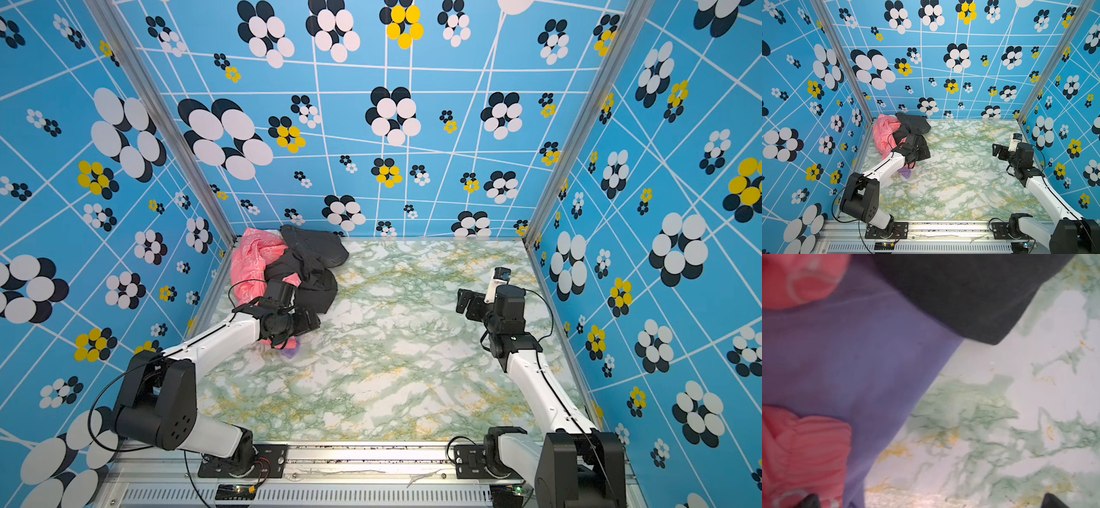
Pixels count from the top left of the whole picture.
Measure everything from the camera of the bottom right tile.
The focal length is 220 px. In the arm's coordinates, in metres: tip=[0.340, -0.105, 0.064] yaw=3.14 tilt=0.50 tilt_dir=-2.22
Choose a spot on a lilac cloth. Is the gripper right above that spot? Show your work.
Lilac cloth: at (802, 356)
Where the gripper would land: (899, 455)
Error right in the image: about -0.048 m
Error up in the image: about 0.060 m
Image right, in the arm's axes = (cos(yaw), sin(yaw)) = (cos(3.14), sin(3.14)) = (-1.000, 0.002)
Image up, in the arm's axes = (-sin(yaw), cos(yaw)) = (-0.002, -1.000)
Move = error right * image right + error up * image up = -0.048 * (-1.000, 0.002) + 0.060 * (-0.002, -1.000) = (0.048, -0.060) m
Goal = tip + move = (0.340, -0.105) + (0.048, -0.060) = (0.388, -0.165) m
Length of the move = sqrt(0.048^2 + (-0.060)^2) = 0.077 m
Lined up (within 0.02 m)? 0.077 >= 0.02, so no
